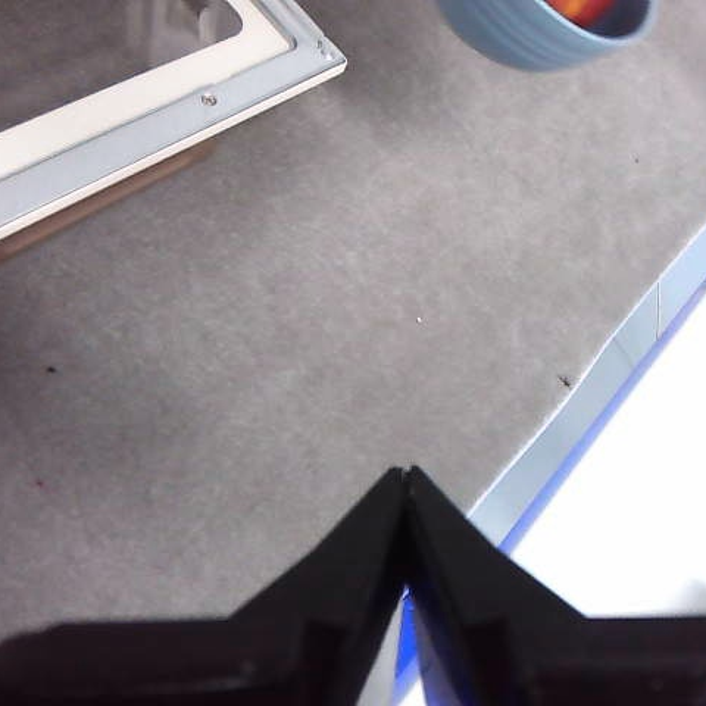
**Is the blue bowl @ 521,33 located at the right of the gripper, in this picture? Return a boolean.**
True

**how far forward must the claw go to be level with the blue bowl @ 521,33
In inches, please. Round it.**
9 in.

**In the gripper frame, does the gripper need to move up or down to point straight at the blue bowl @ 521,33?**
Up.

